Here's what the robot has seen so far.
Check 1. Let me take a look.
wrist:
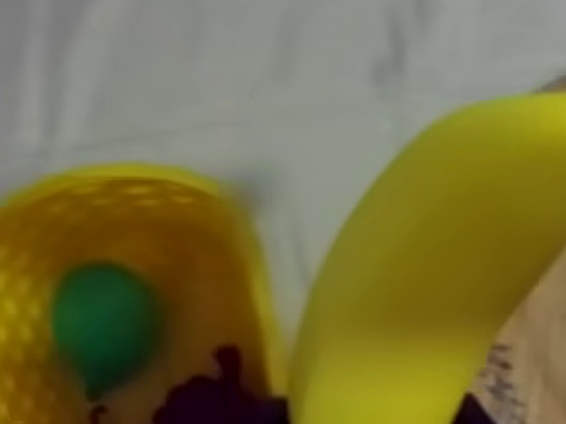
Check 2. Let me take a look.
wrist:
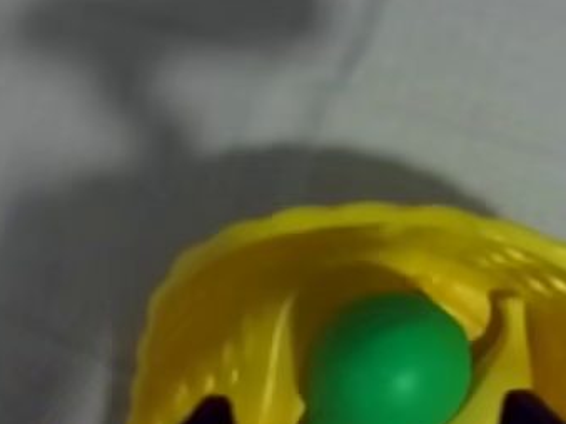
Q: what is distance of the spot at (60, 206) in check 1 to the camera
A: approximately 341 mm
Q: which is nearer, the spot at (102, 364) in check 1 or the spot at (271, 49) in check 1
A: the spot at (102, 364) in check 1
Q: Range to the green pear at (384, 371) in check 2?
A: approximately 247 mm
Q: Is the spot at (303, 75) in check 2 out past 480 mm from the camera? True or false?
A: false
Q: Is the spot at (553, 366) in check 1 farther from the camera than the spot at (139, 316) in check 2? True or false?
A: true
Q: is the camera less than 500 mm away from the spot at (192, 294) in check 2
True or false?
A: true
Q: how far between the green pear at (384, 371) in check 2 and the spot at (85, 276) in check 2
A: approximately 175 mm
